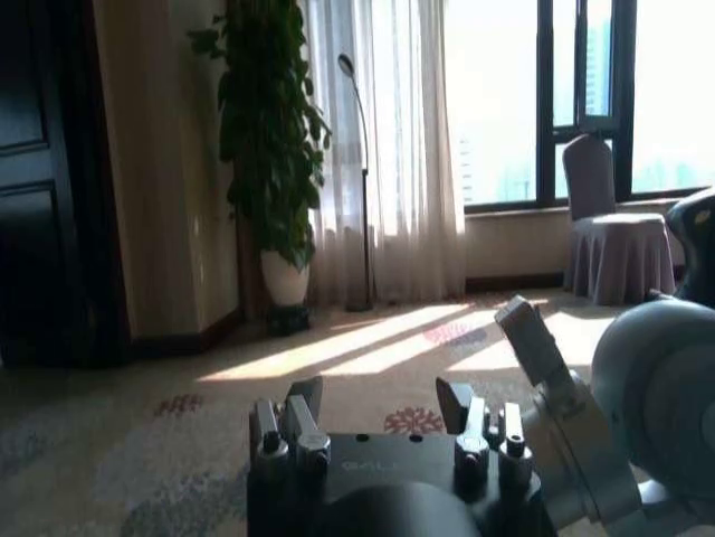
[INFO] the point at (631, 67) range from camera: 2.85 m.
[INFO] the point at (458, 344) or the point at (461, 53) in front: The point at (458, 344).
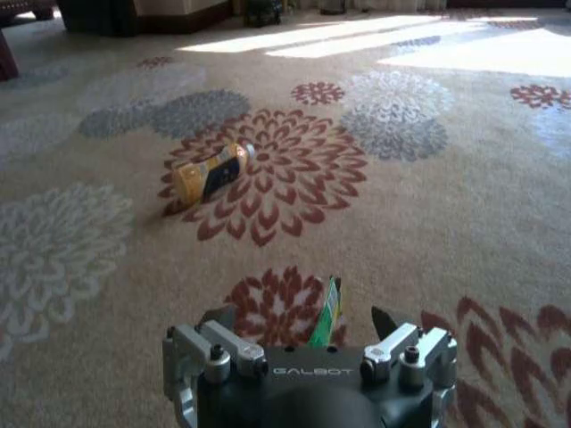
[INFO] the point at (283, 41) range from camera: 1.74 m.
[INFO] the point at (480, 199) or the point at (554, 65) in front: The point at (480, 199).
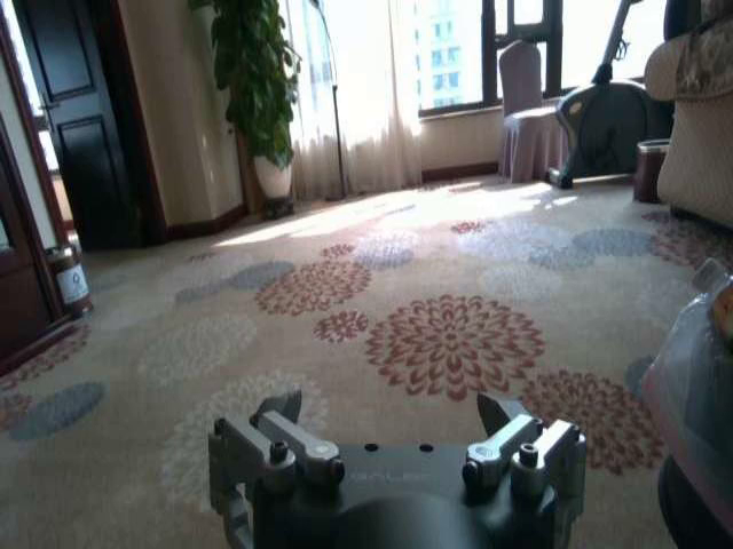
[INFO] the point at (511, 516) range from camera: 0.11 m.
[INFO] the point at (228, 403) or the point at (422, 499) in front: The point at (422, 499).
